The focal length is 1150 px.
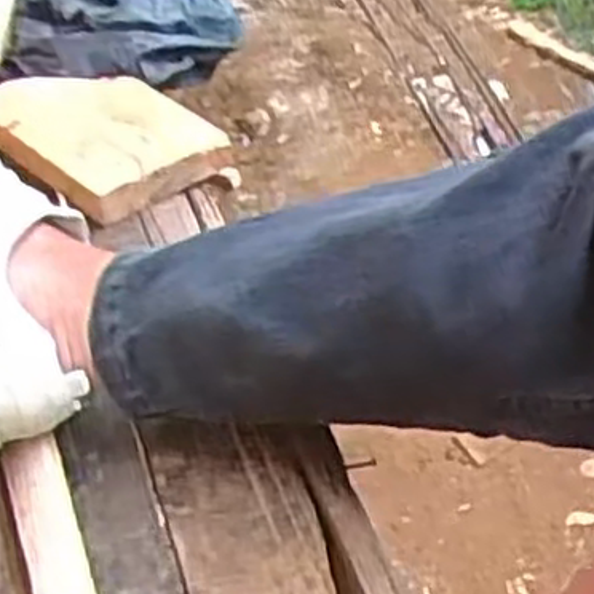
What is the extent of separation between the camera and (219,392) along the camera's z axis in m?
0.637

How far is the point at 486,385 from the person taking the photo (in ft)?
1.935

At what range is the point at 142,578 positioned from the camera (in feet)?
2.056

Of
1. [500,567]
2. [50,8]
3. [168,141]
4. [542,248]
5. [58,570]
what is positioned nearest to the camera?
[542,248]

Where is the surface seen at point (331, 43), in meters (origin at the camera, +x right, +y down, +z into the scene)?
(0.065, -0.458, 2.145)

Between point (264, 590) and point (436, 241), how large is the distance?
21.2 centimetres

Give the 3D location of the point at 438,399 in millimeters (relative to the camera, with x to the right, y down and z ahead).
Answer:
(75, 55, 607)

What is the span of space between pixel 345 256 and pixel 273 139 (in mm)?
1387

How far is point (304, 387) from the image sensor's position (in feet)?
2.041

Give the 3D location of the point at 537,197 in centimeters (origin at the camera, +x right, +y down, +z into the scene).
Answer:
(11.7, -4.9, 55.9)

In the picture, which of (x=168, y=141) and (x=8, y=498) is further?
(x=168, y=141)

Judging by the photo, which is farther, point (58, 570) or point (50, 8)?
point (50, 8)

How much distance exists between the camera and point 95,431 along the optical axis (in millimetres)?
724

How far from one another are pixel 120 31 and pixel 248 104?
1.040 meters

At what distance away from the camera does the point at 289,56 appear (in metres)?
2.088

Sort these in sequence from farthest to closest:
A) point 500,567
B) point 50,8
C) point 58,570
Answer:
point 500,567, point 50,8, point 58,570

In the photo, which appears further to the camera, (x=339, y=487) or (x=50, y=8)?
(x=50, y=8)

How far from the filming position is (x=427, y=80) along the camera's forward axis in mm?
2162

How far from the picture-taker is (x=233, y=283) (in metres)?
0.617

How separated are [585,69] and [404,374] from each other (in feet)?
6.119

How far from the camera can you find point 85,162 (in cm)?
88.6

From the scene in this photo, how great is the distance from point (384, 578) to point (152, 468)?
0.159 metres

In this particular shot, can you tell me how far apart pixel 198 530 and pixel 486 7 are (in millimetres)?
2153
